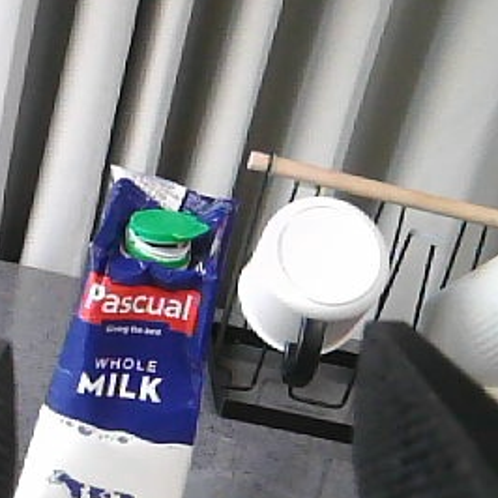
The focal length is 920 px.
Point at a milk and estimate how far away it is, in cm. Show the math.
Location: (118, 429)
Endpoints: (49, 389), (197, 429)
Apparent span = √((197 − 49)² + (429 − 389)²) = 153 px
Physical span ≈ 6.6 cm
Distance = focal length × physical span / apparent span = 920 × 6.6 / 153 = 39.7 cm
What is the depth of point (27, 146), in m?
0.822
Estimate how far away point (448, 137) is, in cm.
81.7
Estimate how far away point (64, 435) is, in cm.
39.0
